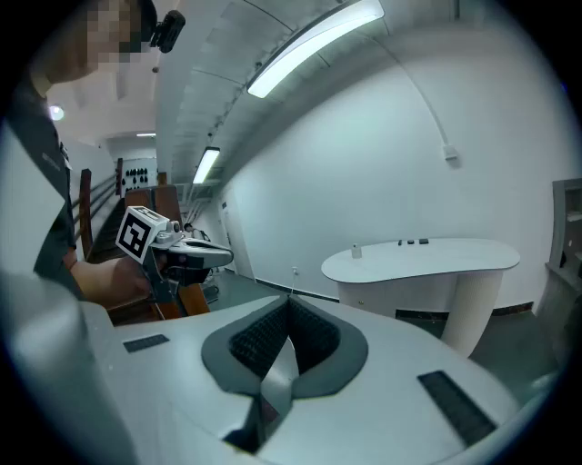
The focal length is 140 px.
Can you tell how far the container located at (x=356, y=252) is from the camera?
1: 158.9 cm
2: 87.3 cm
2: 87.3 cm
Can you tell how far the spot at (x=227, y=190) is from the camera?
1: 270.1 cm
2: 152.5 cm
1: 270.1 cm
Can you tell how far the spot at (x=376, y=221) is from the camera?
1: 103.6 cm
2: 58.5 cm
1: 103.6 cm
Can you tell how far the spot at (x=234, y=203) is from the camera?
1: 373.0 cm
2: 261.3 cm
2: 261.3 cm
Can you tell how far the spot at (x=242, y=175) is from the camera?
1: 221.3 cm
2: 83.7 cm
3: 359.7 cm
4: 136.1 cm
1: 221.3 cm
